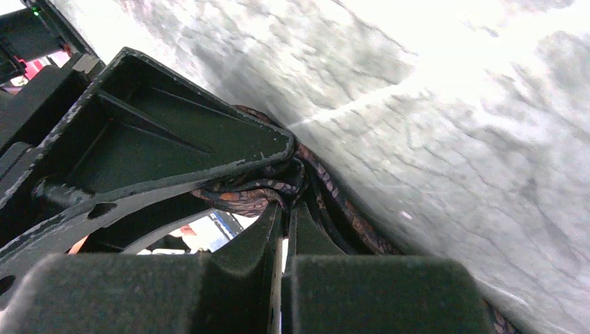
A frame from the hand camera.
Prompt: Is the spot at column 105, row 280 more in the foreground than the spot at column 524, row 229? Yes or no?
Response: yes

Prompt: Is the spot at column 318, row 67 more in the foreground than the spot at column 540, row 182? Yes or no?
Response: no

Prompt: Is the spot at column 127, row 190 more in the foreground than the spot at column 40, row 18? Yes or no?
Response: yes

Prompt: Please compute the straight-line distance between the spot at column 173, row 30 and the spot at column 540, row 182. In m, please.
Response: 0.187 meters

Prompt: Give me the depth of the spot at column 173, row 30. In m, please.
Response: 0.175 meters

